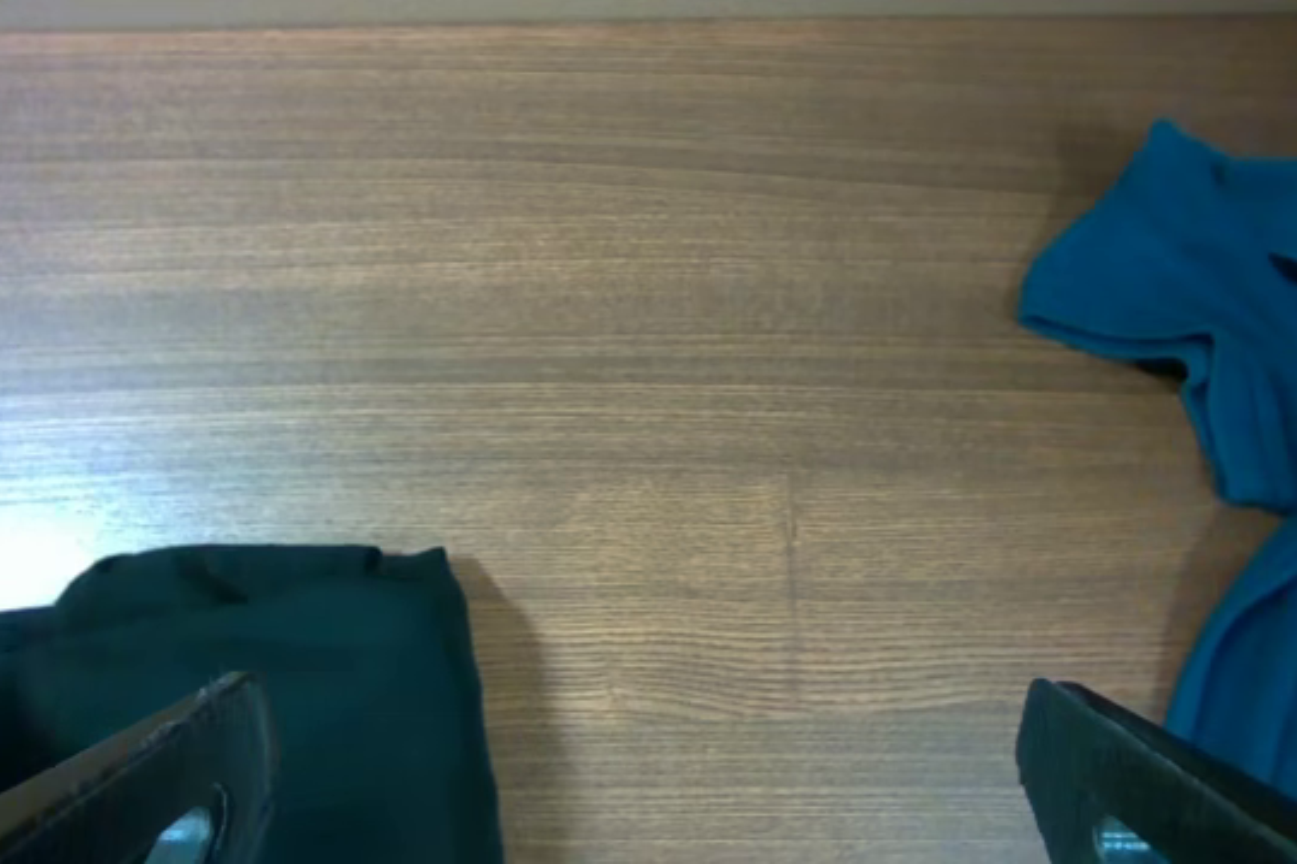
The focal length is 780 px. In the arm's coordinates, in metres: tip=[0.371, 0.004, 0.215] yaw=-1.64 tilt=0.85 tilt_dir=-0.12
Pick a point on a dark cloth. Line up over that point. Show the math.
Dark cloth: pixel (326, 619)
Going straight down, the gripper lands at: (632, 754)
Gap right in the image ≈ -0.116 m
Gap up in the image ≈ 0.045 m
Image right, in the arm's axes = (cos(yaw), sin(yaw)) = (cos(-1.64), sin(-1.64)) = (-0.069, -0.998)
Image up, in the arm's axes = (-sin(yaw), cos(yaw)) = (0.998, -0.069)
Move = gap right × image right + gap up × image up = -0.116 × (-0.069, -0.998) + 0.045 × (0.998, -0.069) = (0.053, 0.113) m
Target = tip + move = (0.371, 0.004) + (0.053, 0.113) = (0.424, 0.117) m
Distance to move = √(0.053² + 0.113²) = 0.125 m
Lined up to begin with (within 0.02 m)? 0.125 ≥ 0.02, so no
